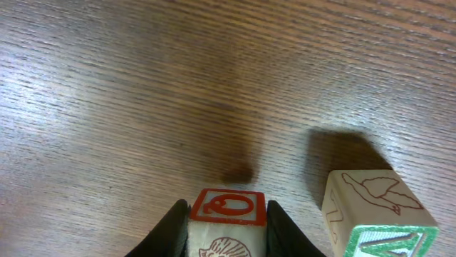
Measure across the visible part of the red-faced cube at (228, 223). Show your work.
Actual span ≈ 2.7 cm
Edges: (189, 223), (266, 223)
Span in the image = 266 - 189 = 77 px
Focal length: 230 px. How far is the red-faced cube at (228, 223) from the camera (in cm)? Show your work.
Depth = focal length × actual span / span in the image = 230 × 2.7 / 77 = 8.1 cm
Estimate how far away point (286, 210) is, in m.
0.12
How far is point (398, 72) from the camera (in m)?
0.09
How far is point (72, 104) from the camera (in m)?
0.10
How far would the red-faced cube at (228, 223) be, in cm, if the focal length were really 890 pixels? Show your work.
Depth = focal length × actual span / span in the image = 890 × 2.7 / 77 = 31.2 cm
